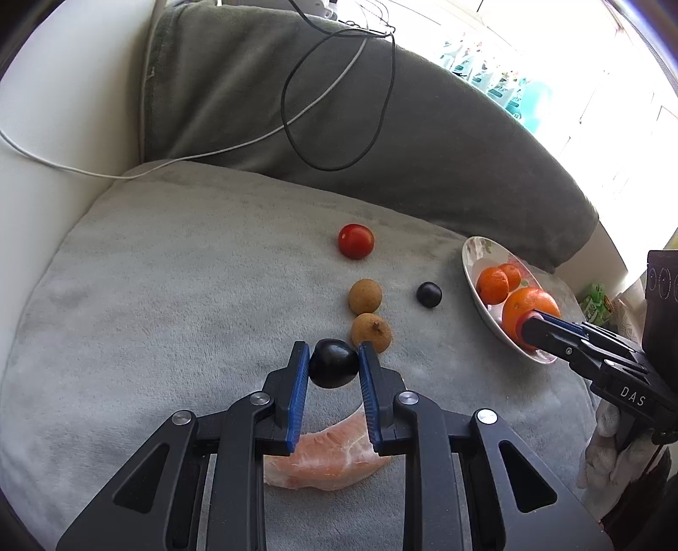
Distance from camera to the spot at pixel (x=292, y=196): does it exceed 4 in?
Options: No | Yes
Yes
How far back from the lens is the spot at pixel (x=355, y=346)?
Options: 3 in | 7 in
7 in
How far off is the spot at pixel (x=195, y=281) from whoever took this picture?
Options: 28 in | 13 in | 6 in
6 in
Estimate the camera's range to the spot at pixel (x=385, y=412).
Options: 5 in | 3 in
3 in
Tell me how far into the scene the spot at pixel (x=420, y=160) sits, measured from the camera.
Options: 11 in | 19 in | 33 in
11 in
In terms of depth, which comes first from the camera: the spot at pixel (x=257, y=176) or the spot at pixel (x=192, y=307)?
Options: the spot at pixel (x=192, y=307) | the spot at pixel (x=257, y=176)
the spot at pixel (x=192, y=307)
